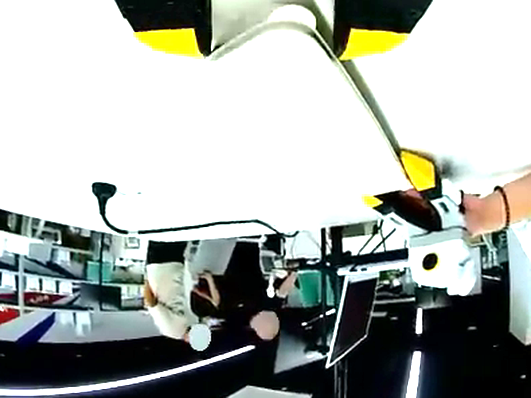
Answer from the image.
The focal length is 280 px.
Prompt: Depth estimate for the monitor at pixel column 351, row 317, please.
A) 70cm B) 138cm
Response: A

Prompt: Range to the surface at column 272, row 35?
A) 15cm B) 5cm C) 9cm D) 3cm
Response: C

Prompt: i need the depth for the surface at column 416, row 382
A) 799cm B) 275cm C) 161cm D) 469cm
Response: B

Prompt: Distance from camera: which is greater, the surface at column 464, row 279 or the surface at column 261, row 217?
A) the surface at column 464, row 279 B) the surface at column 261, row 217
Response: B

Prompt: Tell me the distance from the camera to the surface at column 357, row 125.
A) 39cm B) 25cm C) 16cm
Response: C

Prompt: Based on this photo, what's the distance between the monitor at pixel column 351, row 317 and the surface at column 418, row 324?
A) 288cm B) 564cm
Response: B

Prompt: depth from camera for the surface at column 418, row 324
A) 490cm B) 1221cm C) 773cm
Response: A

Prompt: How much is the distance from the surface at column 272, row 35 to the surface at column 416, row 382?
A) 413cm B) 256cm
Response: A

